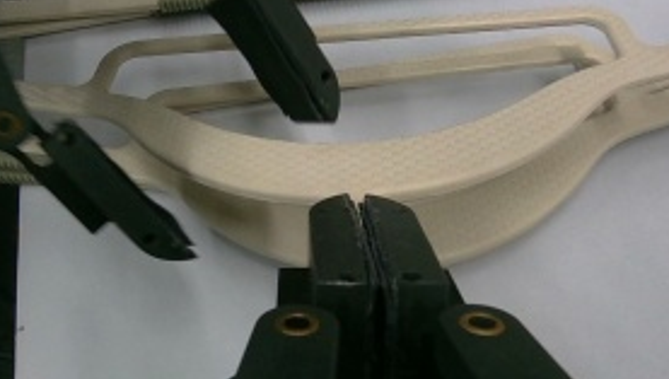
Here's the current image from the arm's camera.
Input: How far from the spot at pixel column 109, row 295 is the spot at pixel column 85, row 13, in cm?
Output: The 3D distance between the spot at pixel column 85, row 13 and the spot at pixel column 109, row 295 comes to 11.8 cm.
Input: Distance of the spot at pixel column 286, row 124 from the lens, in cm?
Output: The z-distance from the camera to the spot at pixel column 286, row 124 is 17.4 cm.
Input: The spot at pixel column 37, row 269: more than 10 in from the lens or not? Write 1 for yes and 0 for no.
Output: 0
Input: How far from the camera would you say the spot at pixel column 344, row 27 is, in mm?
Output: The spot at pixel column 344, row 27 lies at roughly 185 mm from the camera.
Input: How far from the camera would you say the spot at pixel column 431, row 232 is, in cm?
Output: The spot at pixel column 431, row 232 sits 13.0 cm from the camera.
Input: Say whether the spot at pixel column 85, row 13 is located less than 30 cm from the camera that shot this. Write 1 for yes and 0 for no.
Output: 1
